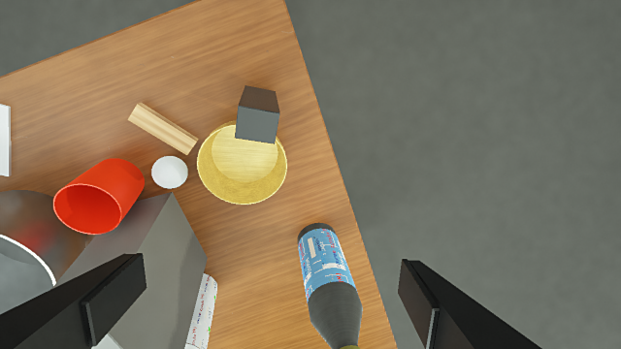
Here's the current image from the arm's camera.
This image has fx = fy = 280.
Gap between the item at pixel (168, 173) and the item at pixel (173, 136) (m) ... 0.008 m
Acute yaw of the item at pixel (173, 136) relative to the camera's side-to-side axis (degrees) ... 40°
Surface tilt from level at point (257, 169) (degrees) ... 0°
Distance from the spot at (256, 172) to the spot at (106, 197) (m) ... 0.193 m
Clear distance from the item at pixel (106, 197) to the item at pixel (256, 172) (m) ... 0.081 m
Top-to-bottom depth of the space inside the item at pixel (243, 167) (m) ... 0.043 m
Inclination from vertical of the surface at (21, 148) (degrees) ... 90°
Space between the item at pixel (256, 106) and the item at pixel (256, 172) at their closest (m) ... 0.005 m
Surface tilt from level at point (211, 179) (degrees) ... 83°
